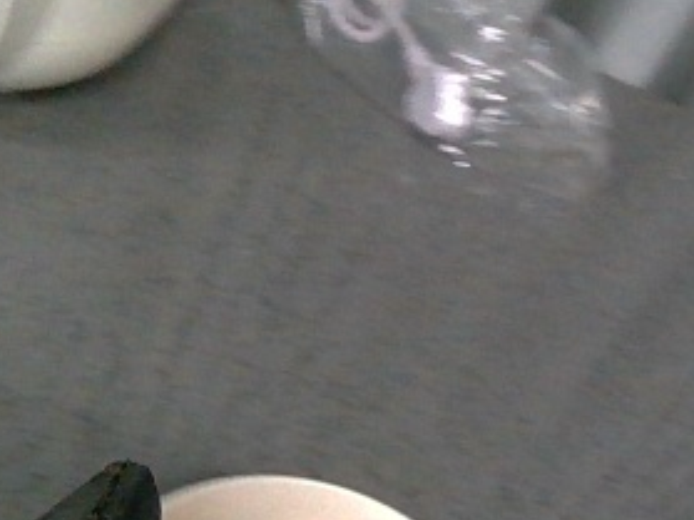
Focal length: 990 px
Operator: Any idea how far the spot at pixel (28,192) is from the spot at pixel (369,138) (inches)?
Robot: About 6.4 in, straight-line.
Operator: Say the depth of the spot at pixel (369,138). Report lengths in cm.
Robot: That's 47.2 cm.
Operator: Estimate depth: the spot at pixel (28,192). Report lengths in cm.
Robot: Depth: 37.2 cm.
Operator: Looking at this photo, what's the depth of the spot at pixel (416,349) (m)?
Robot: Roughly 0.384 m.
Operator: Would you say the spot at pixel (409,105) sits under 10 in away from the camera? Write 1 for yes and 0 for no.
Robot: 0
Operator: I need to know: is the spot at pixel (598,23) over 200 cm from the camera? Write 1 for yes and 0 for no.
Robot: 0
